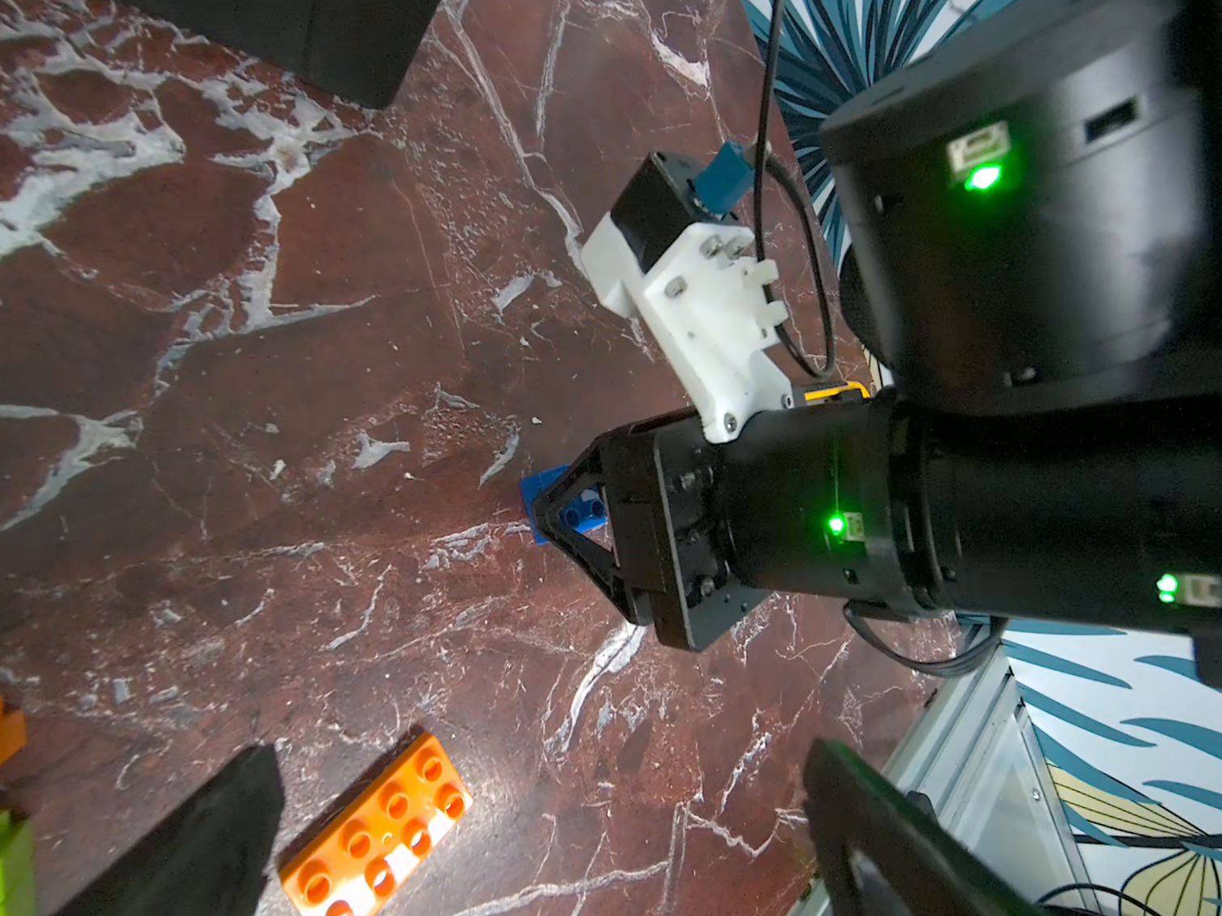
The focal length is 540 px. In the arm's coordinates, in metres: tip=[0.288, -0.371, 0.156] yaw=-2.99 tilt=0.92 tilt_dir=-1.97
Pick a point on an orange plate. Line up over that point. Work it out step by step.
Orange plate: at (352, 868)
Going straight down, the gripper lands at: (332, 688)
Gap right in the image ≈ 0.010 m
Gap up in the image ≈ -0.055 m
Image right, in the arm's axes = (cos(yaw), sin(yaw)) = (cos(-2.99), sin(-2.99)) = (-0.989, -0.151)
Image up, in the arm's axes = (-sin(yaw), cos(yaw)) = (0.151, -0.989)
Move = gap right × image right + gap up × image up = 0.010 × (-0.989, -0.151) + (-0.055) × (0.151, -0.989) = (-0.018, 0.053) m
New position = tip + move = (0.288, -0.371) + (-0.018, 0.053) = (0.270, -0.318) m
Distance to move = √((-0.018)² + 0.053²) = 0.056 m
Lined up before moving (within 0.02 m)? 0.056 ≥ 0.02, so no
